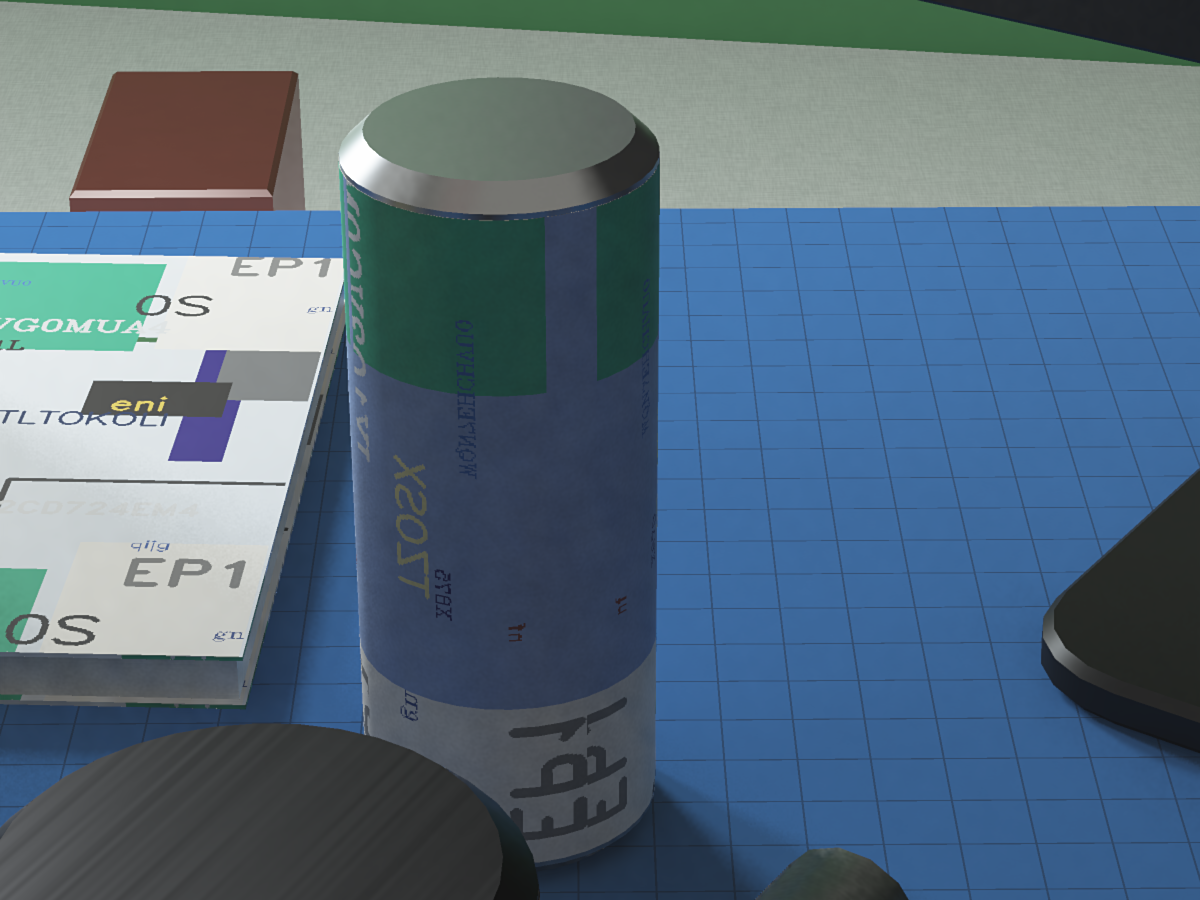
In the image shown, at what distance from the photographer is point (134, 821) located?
357 mm

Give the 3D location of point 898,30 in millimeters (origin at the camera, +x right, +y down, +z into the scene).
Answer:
(329, -463, 3425)

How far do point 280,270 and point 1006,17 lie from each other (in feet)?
0.658

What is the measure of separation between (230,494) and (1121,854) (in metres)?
0.206

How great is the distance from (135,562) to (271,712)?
4.9 cm

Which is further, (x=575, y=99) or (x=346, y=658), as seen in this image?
(x=346, y=658)

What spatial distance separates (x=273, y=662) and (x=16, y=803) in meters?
0.065

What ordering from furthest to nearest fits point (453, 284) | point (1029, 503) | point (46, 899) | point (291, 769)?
1. point (1029, 503)
2. point (453, 284)
3. point (291, 769)
4. point (46, 899)

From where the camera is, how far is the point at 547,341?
50.2 cm

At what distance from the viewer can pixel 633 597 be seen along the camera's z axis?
53.7 centimetres

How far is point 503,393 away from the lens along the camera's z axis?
505mm

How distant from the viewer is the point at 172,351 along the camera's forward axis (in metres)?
0.713

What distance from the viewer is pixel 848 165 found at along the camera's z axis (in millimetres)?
3149

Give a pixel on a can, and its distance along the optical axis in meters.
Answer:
[508,444], 0.509 meters

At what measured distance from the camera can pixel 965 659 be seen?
2.027 feet

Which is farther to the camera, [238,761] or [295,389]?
[295,389]

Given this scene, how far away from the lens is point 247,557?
0.630 meters

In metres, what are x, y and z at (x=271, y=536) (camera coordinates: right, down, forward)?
(-0.067, 0.018, 0.638)
